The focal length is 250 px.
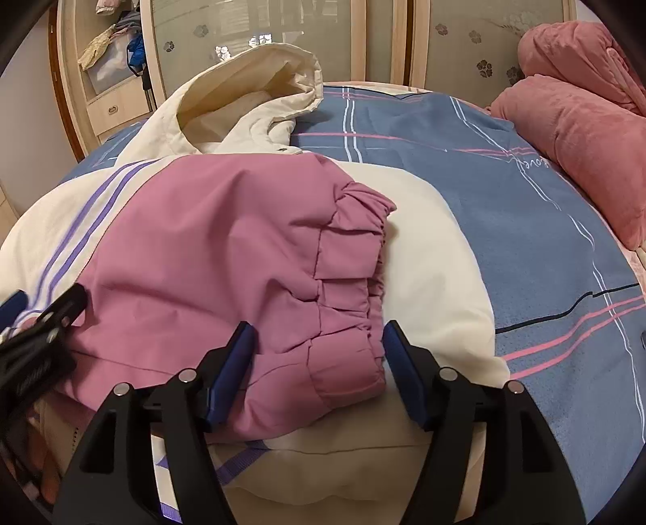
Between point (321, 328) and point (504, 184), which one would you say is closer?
point (321, 328)

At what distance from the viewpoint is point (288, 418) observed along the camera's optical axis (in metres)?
0.080

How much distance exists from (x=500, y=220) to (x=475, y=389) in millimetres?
224

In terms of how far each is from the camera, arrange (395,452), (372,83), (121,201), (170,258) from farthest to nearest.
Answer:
(372,83)
(121,201)
(170,258)
(395,452)

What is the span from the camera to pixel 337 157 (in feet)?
0.952

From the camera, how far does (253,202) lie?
4.07 inches

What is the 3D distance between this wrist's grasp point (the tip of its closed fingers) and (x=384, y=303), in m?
0.037

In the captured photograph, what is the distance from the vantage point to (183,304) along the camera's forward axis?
97mm

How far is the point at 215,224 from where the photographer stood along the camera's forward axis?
9.9 centimetres

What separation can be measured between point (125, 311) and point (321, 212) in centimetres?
10.8

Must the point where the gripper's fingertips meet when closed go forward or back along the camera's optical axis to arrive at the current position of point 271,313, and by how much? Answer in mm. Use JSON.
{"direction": "back", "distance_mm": 28}

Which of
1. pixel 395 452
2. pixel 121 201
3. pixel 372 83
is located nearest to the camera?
pixel 395 452

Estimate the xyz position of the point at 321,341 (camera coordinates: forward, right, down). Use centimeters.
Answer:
(9.3, 0.1, 3.1)

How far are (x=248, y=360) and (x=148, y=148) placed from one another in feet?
0.843

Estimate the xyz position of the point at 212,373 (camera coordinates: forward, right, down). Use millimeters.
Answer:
(72, -36, 37)

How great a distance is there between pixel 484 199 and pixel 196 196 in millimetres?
285

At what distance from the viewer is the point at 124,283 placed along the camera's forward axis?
3.78 inches

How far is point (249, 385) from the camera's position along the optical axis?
8.6cm

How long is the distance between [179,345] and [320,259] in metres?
0.073

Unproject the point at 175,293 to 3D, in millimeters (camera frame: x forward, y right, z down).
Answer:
(94, -63, 13)

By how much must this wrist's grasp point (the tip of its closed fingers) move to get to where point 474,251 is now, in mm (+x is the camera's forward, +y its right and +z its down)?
(55, 132, -46)

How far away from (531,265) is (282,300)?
0.730ft

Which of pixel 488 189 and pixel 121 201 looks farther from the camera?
pixel 488 189

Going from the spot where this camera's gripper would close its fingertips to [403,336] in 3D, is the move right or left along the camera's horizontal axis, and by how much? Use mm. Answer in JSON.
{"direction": "right", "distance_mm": 32}

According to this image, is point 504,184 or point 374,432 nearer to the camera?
point 374,432

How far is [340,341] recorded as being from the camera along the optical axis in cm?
9.3

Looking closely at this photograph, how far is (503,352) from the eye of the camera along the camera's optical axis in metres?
0.122
